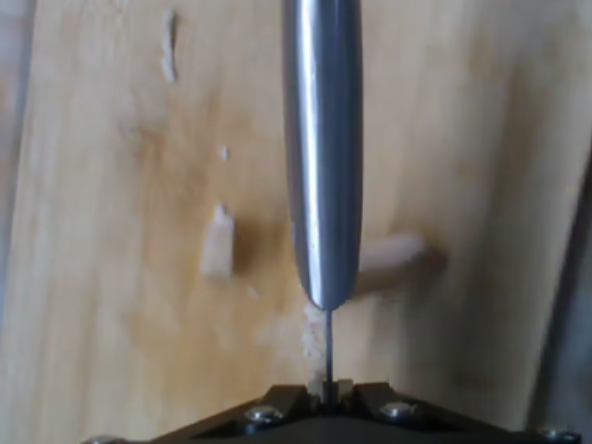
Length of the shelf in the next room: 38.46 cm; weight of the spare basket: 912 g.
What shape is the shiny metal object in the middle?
Long and narrow with rounded edges

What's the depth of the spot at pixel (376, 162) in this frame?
11.8 inches

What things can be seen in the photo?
There is a shiny metal handle held by a dark gripper, with a few pale pieces and crumbs on a light brown board.

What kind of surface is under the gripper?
It is a light brown board that looks like wood.

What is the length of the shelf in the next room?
The shelf in the next room is 38.46 cm long.

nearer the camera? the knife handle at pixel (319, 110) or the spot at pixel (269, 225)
the knife handle at pixel (319, 110)

